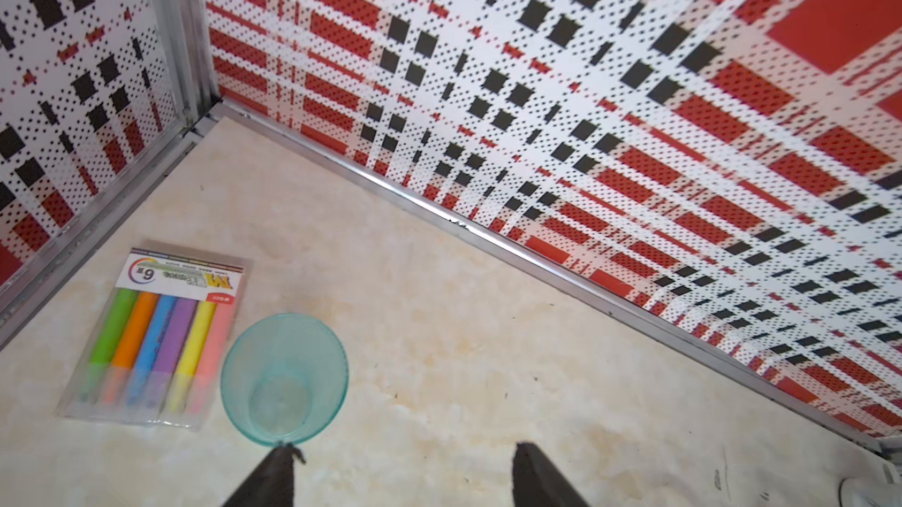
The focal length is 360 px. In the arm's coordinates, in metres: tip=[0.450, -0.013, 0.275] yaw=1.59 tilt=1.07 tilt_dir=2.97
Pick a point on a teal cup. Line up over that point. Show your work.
Teal cup: pixel (281, 402)
Where the gripper would land: (301, 491)
Gap right in the image ≈ -0.028 m
Gap up in the image ≈ 0.066 m
Image right, in the arm's axes = (cos(yaw), sin(yaw)) = (cos(1.59), sin(1.59)) = (-0.019, 1.000)
Image up, in the arm's axes = (-sin(yaw), cos(yaw)) = (-1.000, -0.019)
Move = gap right × image right + gap up × image up = -0.028 × (-0.019, 1.000) + 0.066 × (-1.000, -0.019) = (-0.065, -0.029) m
New position = tip + move = (0.450, -0.013) + (-0.065, -0.029) = (0.385, -0.042) m
Length of the move = √((-0.065)² + (-0.029)²) = 0.071 m
Lined up before moving (within 0.02 m)? 0.071 ≥ 0.02, so no
